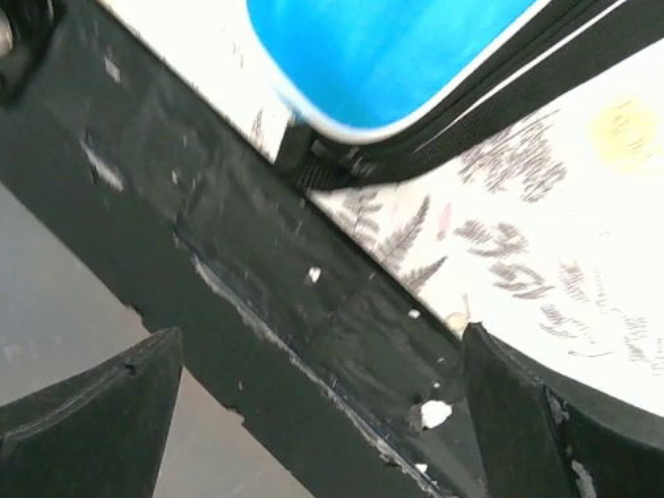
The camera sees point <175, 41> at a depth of 25.5 cm.
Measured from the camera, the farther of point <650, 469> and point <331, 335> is point <331, 335>.
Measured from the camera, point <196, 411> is 29.2 cm away.
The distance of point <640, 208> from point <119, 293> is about 26.3 cm.
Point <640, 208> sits 20.8 cm from the camera.
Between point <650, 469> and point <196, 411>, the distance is 26.5 cm.
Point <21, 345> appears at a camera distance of 32.3 cm.
